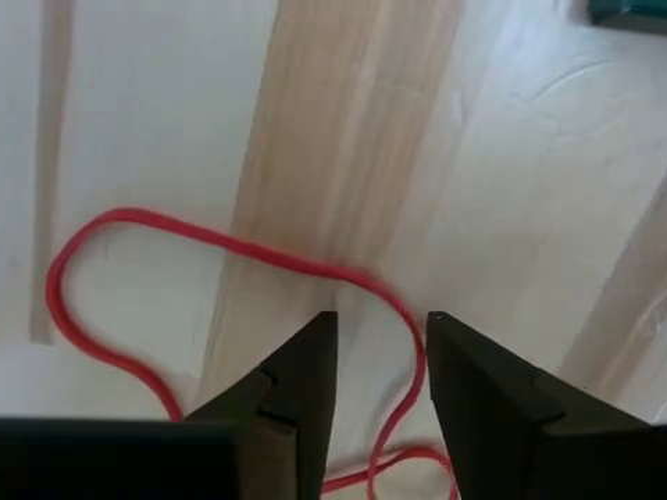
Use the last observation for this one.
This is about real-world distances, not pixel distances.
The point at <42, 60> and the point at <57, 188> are 2.6 cm apart.
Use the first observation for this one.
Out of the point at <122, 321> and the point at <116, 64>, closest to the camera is the point at <116, 64>.
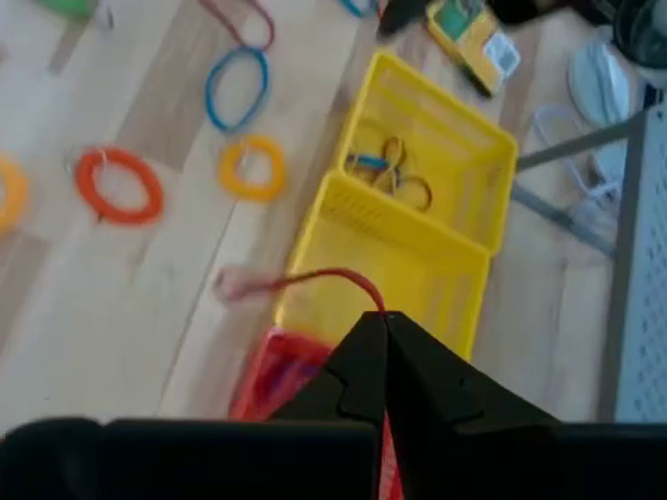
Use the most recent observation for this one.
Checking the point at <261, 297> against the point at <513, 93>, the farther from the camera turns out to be the point at <513, 93>.
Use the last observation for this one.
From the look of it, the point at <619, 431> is 3.4 cm from the camera.
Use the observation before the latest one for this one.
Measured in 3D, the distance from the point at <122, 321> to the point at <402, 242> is 7.0 cm.
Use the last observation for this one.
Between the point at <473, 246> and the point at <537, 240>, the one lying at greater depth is the point at <537, 240>.
